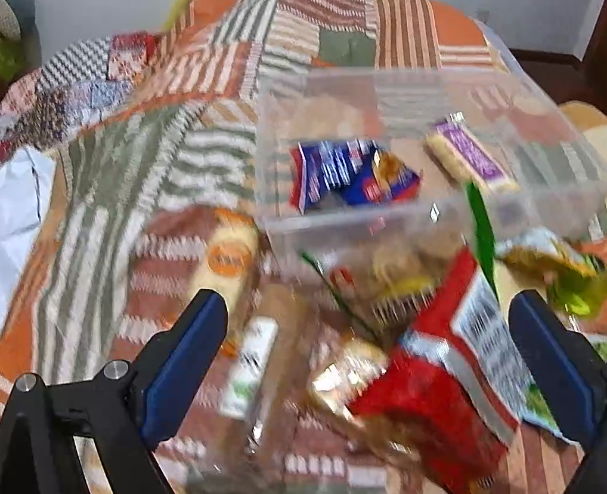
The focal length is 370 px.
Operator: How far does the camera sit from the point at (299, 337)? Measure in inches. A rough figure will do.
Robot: 8 in
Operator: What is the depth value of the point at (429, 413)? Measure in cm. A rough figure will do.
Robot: 12 cm
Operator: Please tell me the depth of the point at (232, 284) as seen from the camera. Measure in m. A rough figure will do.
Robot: 0.24 m
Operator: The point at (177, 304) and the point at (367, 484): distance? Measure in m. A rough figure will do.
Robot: 0.17 m
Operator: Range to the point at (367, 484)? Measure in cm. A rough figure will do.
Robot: 17 cm
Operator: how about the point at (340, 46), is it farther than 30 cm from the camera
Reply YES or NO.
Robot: YES
